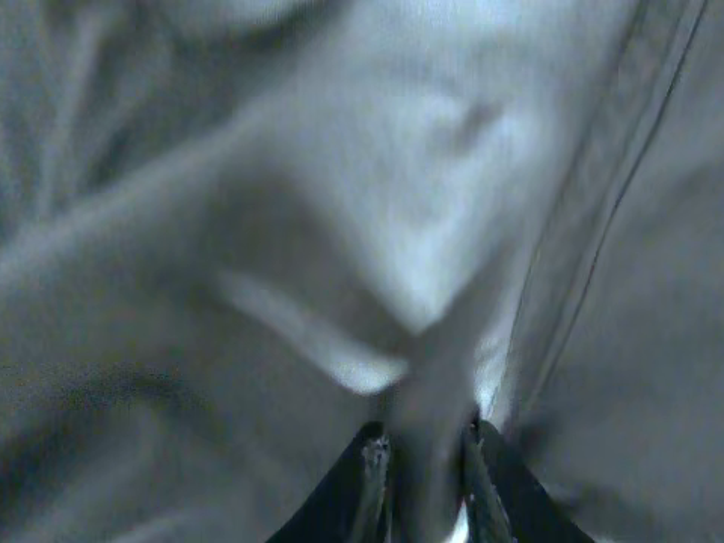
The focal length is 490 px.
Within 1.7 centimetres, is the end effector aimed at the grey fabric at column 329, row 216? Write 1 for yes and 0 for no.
0
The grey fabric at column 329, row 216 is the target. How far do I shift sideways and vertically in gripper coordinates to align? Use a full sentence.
The sideways and vertical offset from the gripper's axis to the grey fabric at column 329, row 216 is 2.1 centimetres to the left and 3.6 centimetres up.
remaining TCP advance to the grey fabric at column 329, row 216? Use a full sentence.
Along the tool axis, the grey fabric at column 329, row 216 sits beyond the tool tip by 3.1 centimetres.
